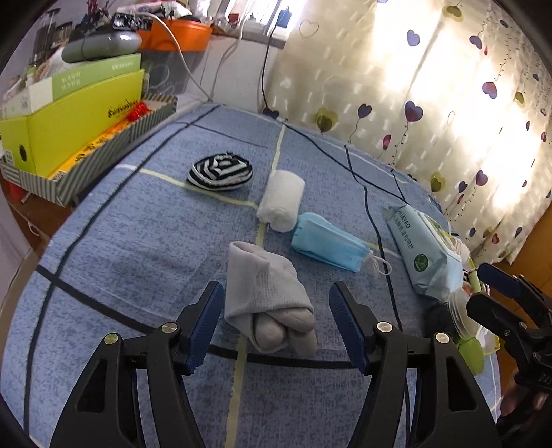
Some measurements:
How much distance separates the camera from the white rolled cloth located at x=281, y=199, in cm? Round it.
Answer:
It's 23 cm away.
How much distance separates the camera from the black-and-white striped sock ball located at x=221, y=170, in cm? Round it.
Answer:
It's 23 cm away.
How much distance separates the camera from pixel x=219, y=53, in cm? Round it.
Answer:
It's 42 cm away.
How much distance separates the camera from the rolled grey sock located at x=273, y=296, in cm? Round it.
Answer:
It's 13 cm away.
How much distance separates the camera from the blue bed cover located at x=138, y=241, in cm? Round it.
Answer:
It's 15 cm away.
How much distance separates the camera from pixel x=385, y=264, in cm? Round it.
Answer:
It's 25 cm away.
